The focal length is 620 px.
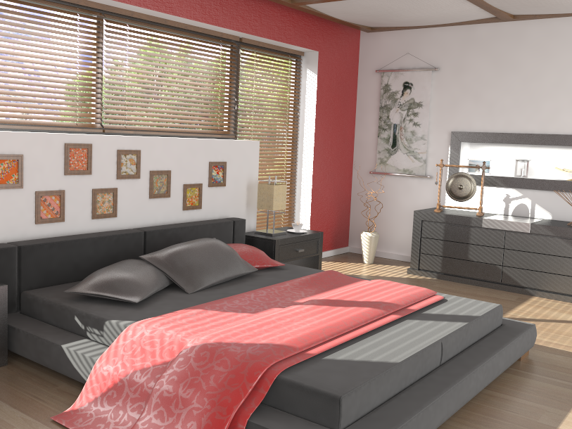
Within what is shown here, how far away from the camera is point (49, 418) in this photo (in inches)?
104

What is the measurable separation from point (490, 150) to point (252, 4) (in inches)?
109

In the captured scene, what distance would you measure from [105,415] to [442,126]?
15.4ft

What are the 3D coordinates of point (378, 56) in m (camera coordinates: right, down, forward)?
(0.99, -1.68, 6.64)

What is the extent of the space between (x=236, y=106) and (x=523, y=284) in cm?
292

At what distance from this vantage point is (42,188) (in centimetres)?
374

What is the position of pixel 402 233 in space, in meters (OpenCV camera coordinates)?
(1.22, 0.20, 6.63)

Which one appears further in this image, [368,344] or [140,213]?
[140,213]

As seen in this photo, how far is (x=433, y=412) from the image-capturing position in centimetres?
257

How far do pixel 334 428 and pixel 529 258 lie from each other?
3619 millimetres

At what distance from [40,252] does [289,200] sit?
10.4ft

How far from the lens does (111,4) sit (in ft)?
13.9

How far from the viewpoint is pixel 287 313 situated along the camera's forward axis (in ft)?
10.2

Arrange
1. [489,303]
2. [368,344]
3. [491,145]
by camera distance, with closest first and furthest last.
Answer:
[368,344] → [489,303] → [491,145]

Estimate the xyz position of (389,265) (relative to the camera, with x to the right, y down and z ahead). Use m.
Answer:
(1.04, 0.51, 6.36)

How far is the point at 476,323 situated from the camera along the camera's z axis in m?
3.38

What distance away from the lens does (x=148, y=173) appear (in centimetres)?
440

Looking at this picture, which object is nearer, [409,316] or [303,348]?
[303,348]

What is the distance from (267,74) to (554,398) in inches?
149

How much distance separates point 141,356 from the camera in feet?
8.91

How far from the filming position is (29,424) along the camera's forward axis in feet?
8.44

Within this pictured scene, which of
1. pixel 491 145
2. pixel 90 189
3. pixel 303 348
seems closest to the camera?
pixel 303 348

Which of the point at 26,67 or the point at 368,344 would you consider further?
the point at 26,67
